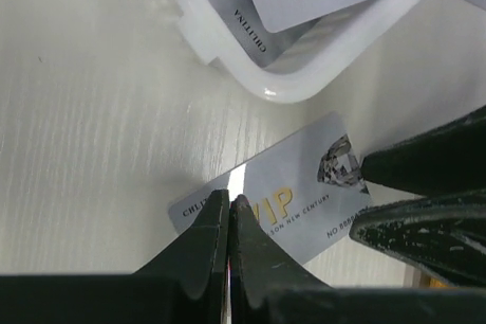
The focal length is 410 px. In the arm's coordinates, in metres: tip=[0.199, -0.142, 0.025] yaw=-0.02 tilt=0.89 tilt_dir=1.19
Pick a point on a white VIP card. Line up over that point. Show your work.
White VIP card: at (302, 185)
Going straight down, the gripper lands at: (214, 199)
Gap right in the image ≈ 0.040 m
Gap up in the image ≈ 0.003 m
Image right, in the arm's axes = (cos(yaw), sin(yaw)) = (cos(-0.02), sin(-0.02)) = (1.000, -0.020)
Image up, in the arm's axes = (-sin(yaw), cos(yaw)) = (0.020, 1.000)
Move = gap right × image right + gap up × image up = 0.040 × (1.000, -0.020) + 0.003 × (0.020, 1.000) = (0.040, 0.002) m
New position = tip + move = (0.199, -0.142) + (0.040, 0.002) = (0.239, -0.140) m
Length of the move = √(0.040² + 0.002²) = 0.040 m
Already lined up (within 0.02 m)? 0.040 ≥ 0.02, so no
